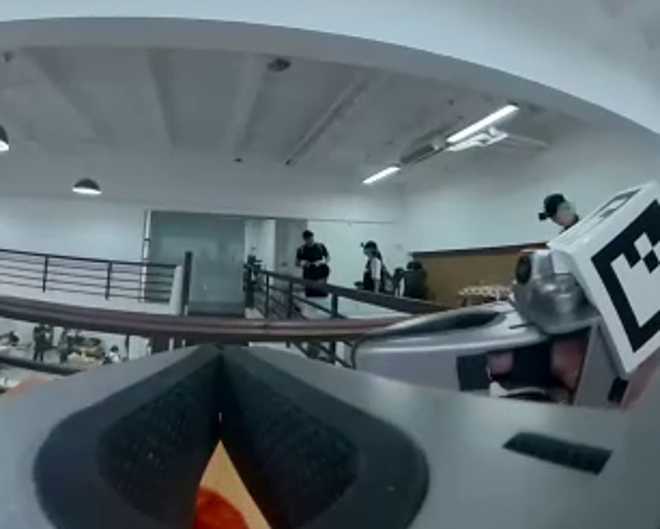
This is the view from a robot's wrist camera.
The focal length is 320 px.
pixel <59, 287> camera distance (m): 5.5
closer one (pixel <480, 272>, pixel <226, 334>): pixel <226, 334>
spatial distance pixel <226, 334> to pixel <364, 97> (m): 4.2
